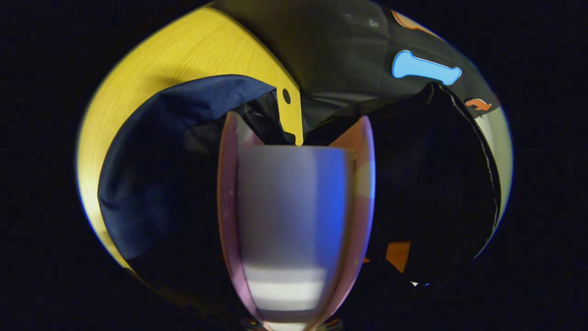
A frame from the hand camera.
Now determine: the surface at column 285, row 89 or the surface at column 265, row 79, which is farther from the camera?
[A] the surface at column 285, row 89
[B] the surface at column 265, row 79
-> [A] the surface at column 285, row 89
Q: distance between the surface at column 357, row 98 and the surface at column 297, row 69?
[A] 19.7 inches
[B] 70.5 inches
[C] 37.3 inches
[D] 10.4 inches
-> [D] 10.4 inches
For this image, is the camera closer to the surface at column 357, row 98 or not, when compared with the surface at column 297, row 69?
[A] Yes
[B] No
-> [B] No
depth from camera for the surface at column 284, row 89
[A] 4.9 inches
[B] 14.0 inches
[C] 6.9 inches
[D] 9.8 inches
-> [B] 14.0 inches
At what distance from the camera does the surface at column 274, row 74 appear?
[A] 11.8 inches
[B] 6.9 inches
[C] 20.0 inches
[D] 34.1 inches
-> [A] 11.8 inches
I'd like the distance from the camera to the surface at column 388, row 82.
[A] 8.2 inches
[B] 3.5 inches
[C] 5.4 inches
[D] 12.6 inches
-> [D] 12.6 inches
